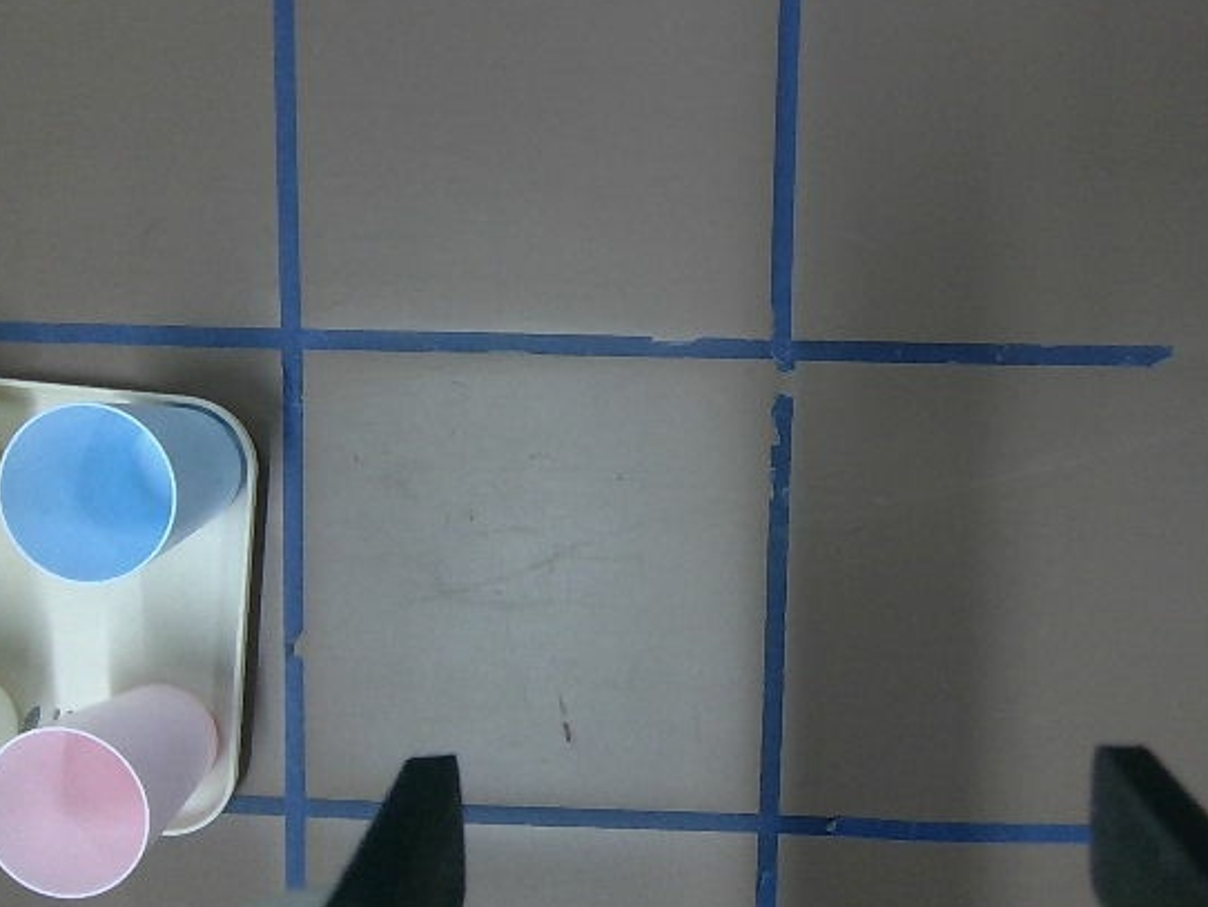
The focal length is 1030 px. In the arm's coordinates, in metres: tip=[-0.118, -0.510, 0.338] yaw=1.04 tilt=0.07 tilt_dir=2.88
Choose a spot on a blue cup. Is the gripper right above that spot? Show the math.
Blue cup: at (94, 491)
Going straight down, the gripper lands at: (735, 485)
Offset right in the image ≈ -0.300 m
Offset up in the image ≈ 0.007 m
Image right, in the arm's axes = (cos(yaw), sin(yaw)) = (cos(1.04), sin(1.04)) = (0.506, 0.862)
Image up, in the arm's axes = (-sin(yaw), cos(yaw)) = (-0.862, 0.506)
Move = offset right × image right + offset up × image up = -0.300 × (0.506, 0.862) + 0.007 × (-0.862, 0.506) = (-0.158, -0.255) m
Goal = tip + move = (-0.118, -0.510) + (-0.158, -0.255) = (-0.276, -0.765) m
Distance to move = √((-0.158)² + (-0.255)²) = 0.300 m
Lined up (within 0.02 m)? 0.300 ≥ 0.02, so no
